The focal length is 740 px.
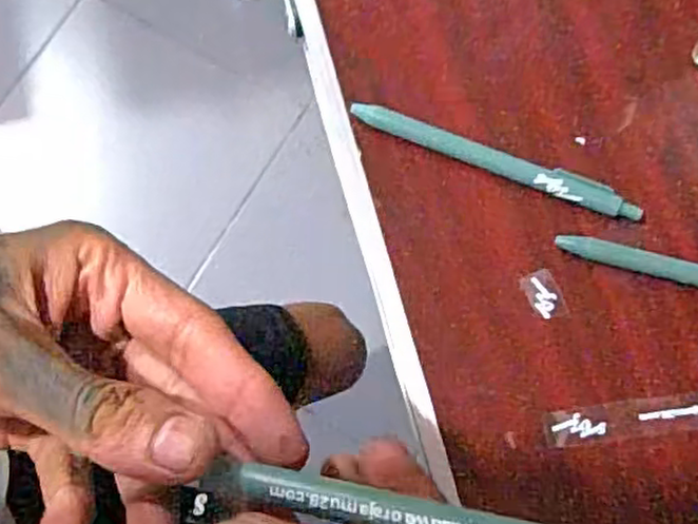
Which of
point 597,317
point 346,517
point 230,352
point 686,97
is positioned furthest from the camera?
point 686,97

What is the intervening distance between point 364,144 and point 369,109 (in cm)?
1.7

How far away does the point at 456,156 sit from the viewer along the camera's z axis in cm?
36.8

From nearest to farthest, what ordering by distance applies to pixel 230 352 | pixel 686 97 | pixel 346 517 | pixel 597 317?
pixel 346 517, pixel 230 352, pixel 597 317, pixel 686 97

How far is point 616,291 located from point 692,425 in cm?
7.0

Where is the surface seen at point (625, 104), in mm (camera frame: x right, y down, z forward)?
(140, -78, 394)

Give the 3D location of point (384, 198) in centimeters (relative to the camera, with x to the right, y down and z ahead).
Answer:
(1.7, -3.0, 37.6)

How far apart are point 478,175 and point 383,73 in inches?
3.20

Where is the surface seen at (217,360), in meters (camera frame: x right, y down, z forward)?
(-0.037, 0.028, 0.202)

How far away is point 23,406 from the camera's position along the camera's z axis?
182 millimetres

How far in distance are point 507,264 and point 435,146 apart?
0.219ft

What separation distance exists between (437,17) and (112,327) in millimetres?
265

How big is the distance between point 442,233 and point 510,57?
4.14 inches

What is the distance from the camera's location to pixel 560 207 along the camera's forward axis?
361 millimetres

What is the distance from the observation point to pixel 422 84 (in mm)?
405

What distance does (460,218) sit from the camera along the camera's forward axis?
370mm

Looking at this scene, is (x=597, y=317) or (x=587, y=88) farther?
(x=587, y=88)

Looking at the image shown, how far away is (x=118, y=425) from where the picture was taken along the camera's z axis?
0.594 feet

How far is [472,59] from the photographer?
1.331 ft

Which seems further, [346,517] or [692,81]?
[692,81]

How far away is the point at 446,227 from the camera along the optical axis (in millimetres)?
371

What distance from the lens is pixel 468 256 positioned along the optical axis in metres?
0.37

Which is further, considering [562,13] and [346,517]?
[562,13]
